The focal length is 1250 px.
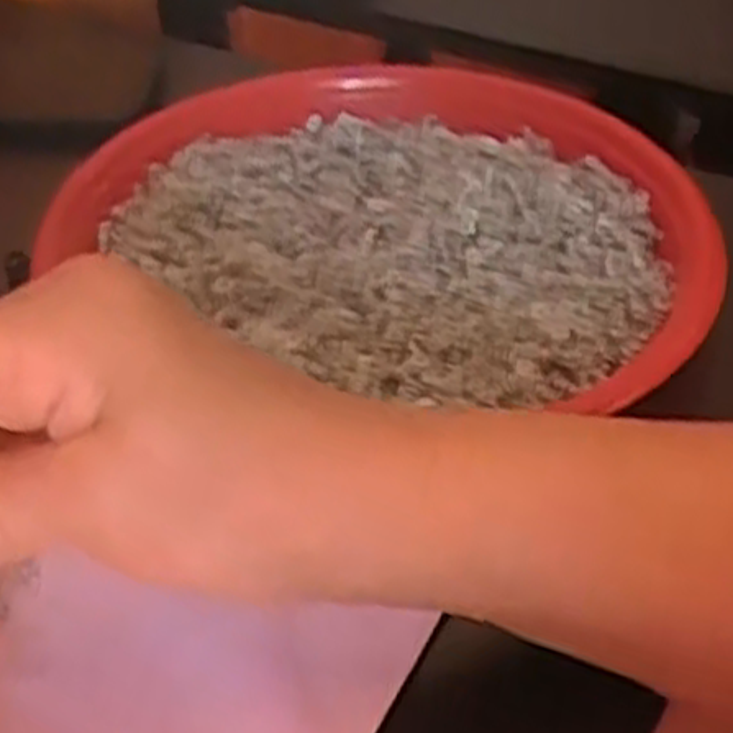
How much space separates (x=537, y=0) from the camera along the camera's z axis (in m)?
0.905

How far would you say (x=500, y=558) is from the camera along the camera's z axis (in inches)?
10.96

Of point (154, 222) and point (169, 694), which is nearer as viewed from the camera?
point (169, 694)

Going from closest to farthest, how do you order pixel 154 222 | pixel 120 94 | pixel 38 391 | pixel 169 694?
pixel 38 391, pixel 169 694, pixel 154 222, pixel 120 94

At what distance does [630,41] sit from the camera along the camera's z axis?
0.900 m

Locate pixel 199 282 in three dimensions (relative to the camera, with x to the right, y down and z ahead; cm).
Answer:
(-5.9, -3.0, 44.0)

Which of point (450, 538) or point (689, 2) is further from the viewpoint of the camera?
point (689, 2)

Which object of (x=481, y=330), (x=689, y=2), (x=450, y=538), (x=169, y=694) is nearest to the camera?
(x=450, y=538)

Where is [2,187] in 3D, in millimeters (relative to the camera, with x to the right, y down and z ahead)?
(-168, -83, 570)

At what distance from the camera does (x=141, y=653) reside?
338mm

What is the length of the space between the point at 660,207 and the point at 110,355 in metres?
0.279

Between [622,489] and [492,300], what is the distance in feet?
0.521

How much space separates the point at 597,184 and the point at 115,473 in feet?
0.940

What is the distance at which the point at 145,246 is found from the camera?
0.455 meters

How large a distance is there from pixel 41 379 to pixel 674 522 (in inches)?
5.57

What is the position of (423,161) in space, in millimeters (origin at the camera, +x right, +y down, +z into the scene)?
(23, -82, 501)

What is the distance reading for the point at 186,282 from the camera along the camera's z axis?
1.452 ft

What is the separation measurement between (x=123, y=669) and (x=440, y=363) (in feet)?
0.474

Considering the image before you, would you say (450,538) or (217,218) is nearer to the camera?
(450,538)

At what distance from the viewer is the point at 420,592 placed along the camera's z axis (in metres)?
0.282

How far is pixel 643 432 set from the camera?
300 mm

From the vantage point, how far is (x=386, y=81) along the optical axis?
523 mm
